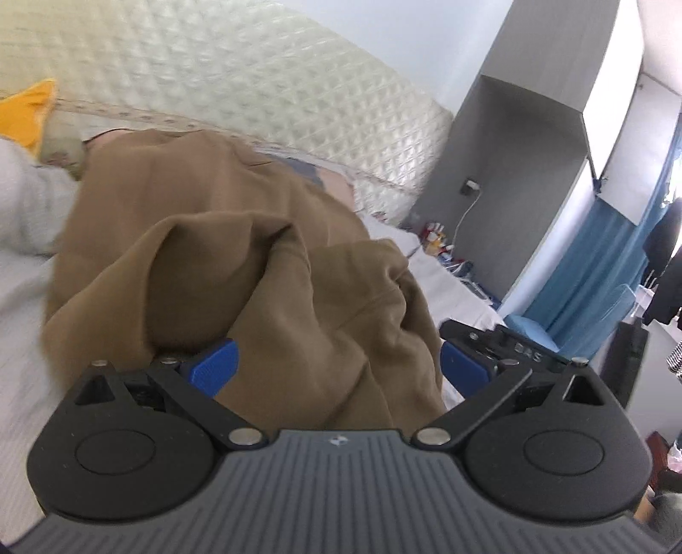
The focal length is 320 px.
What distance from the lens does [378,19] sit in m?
0.751

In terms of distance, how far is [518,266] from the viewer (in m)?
1.288

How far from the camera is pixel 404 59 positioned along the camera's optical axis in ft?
2.924

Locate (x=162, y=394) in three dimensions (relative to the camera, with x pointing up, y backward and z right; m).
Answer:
(-0.036, -0.077, -0.052)

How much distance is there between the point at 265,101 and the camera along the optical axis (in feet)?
2.152

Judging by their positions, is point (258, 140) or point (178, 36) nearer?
point (178, 36)

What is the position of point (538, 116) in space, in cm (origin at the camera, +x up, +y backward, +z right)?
(67.0, -108.8, 84.9)

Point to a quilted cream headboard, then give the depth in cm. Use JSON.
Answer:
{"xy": [239, 73], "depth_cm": 58.2}

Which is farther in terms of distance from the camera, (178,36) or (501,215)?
(501,215)

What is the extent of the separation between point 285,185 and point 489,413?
46.9cm

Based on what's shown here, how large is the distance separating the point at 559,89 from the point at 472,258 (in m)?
0.871

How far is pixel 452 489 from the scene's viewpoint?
45mm

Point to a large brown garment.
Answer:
[239,239]

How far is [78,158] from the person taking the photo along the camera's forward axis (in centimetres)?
40.3

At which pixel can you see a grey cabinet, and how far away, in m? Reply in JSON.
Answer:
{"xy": [524, 141], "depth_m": 1.238}

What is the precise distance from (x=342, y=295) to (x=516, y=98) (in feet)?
4.098

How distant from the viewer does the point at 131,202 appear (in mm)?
305

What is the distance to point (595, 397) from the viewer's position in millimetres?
67

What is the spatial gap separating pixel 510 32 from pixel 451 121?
53.5 centimetres

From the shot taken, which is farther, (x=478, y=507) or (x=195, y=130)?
(x=195, y=130)
